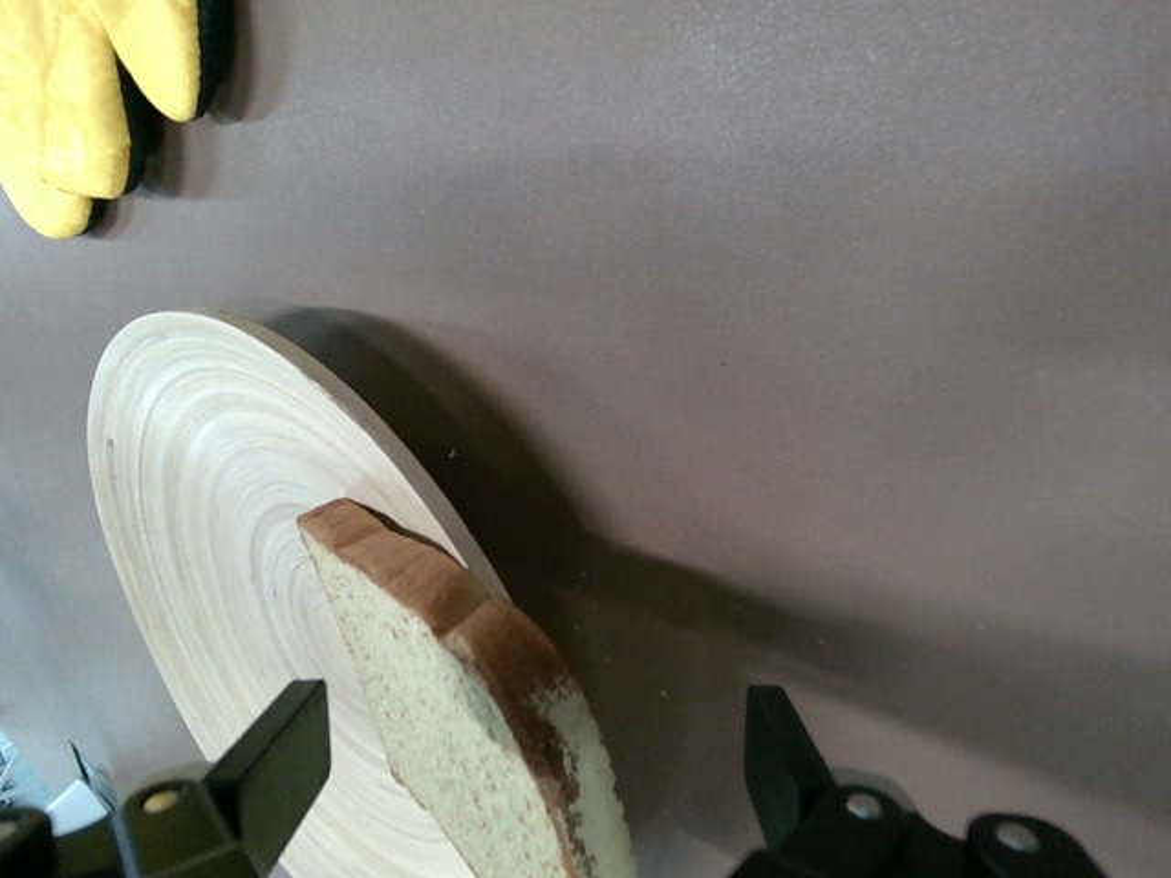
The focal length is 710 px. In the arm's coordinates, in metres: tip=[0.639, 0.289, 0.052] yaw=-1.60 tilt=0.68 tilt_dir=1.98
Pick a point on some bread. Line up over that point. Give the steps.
Bread: pixel (489, 732)
Where the gripper would land: (543, 699)
Gap right in the image ≈ -0.006 m
Gap up in the image ≈ -0.003 m
Image right, in the arm's axes = (cos(yaw), sin(yaw)) = (cos(-1.60), sin(-1.60)) = (-0.029, -1.000)
Image up, in the arm's axes = (-sin(yaw), cos(yaw)) = (1.000, -0.029)
Move = gap right * image right + gap up * image up = -0.006 * (-0.029, -1.000) + (-0.003) * (1.000, -0.029) = (-0.003, 0.006) m
Goal = tip + move = (0.639, 0.289) + (-0.003, 0.006) = (0.636, 0.295) m
Distance to move = sqrt((-0.003)^2 + 0.006^2) = 0.007 m
Already lined up (within 0.02 m)? 0.007 < 0.02, so yes
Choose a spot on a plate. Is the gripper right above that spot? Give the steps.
Plate: pixel (225, 434)
Where the gripper would land: (543, 699)
Gap right in the image ≈ -0.182 m
Gap up in the image ≈ 0.018 m
Image right, in the arm's axes = (cos(yaw), sin(yaw)) = (cos(-1.60), sin(-1.60)) = (-0.029, -1.000)
Image up, in the arm's axes = (-sin(yaw), cos(yaw)) = (1.000, -0.029)
Move = gap right * image right + gap up * image up = -0.182 * (-0.029, -1.000) + 0.018 * (1.000, -0.029) = (0.023, 0.181) m
Goal = tip + move = (0.639, 0.289) + (0.023, 0.181) = (0.662, 0.470) m
Distance to move = sqrt(0.023^2 + 0.181^2) = 0.182 m
Lined up (within 0.02 m)? 0.182 >= 0.02, so no
